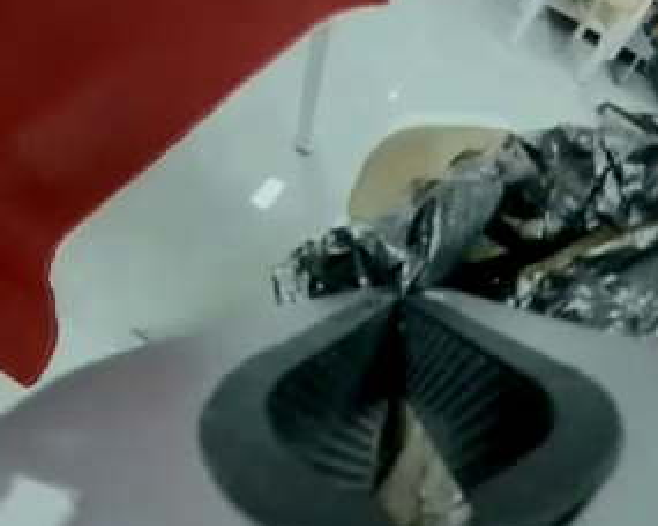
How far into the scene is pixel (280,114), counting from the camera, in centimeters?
108.8 centimeters
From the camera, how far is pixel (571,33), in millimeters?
1867 millimeters
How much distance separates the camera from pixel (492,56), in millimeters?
1497 millimeters
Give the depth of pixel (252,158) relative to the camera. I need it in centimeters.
100.8 centimeters
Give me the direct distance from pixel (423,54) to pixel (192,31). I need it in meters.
1.441 meters
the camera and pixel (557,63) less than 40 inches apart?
no
